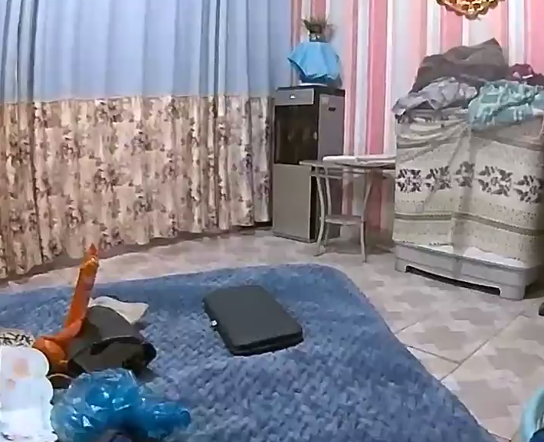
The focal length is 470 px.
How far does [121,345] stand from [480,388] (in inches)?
46.46

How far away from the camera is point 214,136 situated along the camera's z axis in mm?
3096

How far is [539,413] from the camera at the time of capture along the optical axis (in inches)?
13.75

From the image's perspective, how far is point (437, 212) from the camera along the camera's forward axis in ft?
7.179

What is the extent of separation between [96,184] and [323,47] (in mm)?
1704

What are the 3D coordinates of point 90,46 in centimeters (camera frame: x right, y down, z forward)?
(-106.0, -103.3, 247.3)

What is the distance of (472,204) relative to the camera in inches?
80.91

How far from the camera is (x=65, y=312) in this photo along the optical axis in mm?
574

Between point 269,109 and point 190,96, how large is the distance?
618 mm

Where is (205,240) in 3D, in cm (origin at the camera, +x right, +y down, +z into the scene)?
(-44.4, 12.2, 315.1)

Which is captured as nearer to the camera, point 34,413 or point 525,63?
point 34,413

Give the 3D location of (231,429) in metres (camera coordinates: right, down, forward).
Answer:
(-0.035, 0.161, 0.343)

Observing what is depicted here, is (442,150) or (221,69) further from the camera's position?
(221,69)

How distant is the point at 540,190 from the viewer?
1.859 m

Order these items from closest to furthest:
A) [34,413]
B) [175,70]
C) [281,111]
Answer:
[34,413]
[175,70]
[281,111]

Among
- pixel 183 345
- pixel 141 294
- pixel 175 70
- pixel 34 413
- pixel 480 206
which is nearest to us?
pixel 34 413

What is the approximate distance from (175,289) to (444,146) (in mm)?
1824

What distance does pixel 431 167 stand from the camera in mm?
2191

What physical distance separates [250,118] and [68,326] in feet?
9.621

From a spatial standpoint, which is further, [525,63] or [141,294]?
[525,63]

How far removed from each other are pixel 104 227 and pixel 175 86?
3.173ft

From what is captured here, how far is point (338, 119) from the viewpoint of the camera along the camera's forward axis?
3097mm

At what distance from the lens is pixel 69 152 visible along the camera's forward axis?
2525 millimetres
